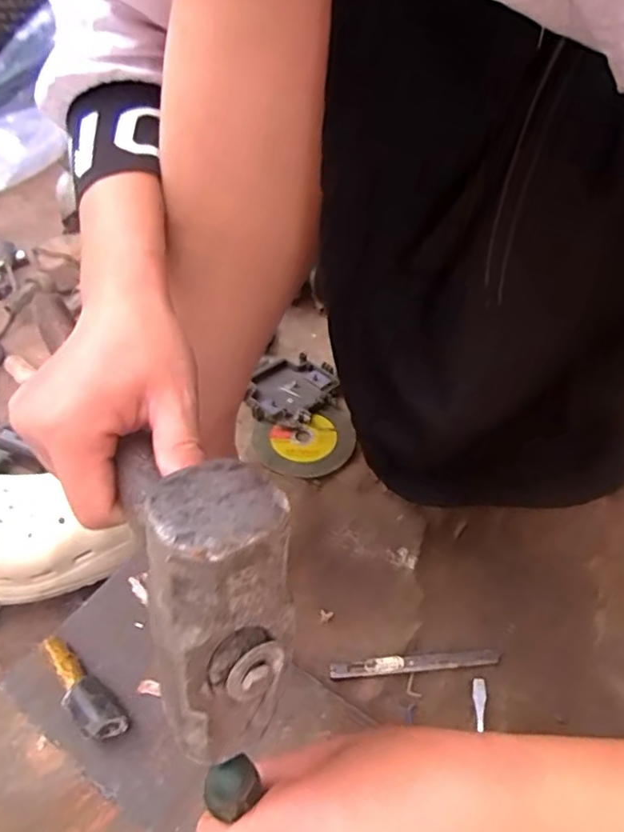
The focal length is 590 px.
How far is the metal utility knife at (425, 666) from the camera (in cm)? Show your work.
Opposite edges: (328, 671), (500, 655)
Actual span across the view: about 12.7 cm
Apparent span = sqrt((500 - 328)^2 + (671 - 655)^2) = 173 px
Distance from the camera = focal length * actual span / apparent span = 590 * 12.7 / 173 = 43.3 cm
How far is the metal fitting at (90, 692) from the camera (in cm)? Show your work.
Opposite edges: (43, 641), (123, 734)
Actual span across the view: about 7.5 cm
Apparent span = sqrt((123 - 43)^2 + (734 - 641)^2) = 123 px
Distance from the camera = focal length * actual span / apparent span = 590 * 7.5 / 123 = 36.0 cm
